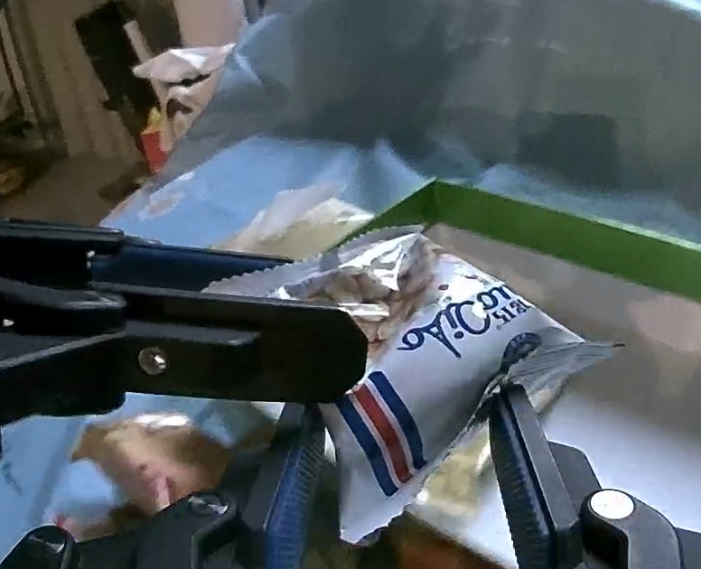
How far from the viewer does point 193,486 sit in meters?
0.228

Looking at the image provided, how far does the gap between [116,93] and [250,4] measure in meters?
0.413

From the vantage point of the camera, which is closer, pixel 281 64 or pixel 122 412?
pixel 122 412

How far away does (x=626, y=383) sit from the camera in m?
0.274

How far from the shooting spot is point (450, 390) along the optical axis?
11.2 centimetres

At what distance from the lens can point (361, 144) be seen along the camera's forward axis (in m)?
0.589

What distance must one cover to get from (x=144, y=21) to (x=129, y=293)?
1.628 metres

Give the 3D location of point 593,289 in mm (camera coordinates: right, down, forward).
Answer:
(144, 4, 311)

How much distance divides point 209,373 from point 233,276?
59 millimetres

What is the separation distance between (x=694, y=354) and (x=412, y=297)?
23.5cm

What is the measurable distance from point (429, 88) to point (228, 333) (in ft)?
1.772

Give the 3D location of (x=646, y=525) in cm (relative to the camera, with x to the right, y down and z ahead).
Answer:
(4.2, 3.6, 6.8)

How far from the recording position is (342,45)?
25.81 inches

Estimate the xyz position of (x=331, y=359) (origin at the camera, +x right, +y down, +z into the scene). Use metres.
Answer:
(-0.003, 0.014, 0.102)

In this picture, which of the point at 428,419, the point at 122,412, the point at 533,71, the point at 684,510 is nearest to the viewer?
the point at 428,419

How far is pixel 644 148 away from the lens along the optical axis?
0.439 metres

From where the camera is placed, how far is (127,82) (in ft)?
4.156

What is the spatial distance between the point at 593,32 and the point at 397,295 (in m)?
0.454

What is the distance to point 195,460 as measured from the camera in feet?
0.812

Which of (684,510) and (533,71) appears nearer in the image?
(684,510)

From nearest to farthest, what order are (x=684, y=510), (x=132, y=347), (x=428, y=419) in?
(x=132, y=347) < (x=428, y=419) < (x=684, y=510)

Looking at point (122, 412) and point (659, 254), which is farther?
point (122, 412)

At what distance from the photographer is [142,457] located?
0.231 m
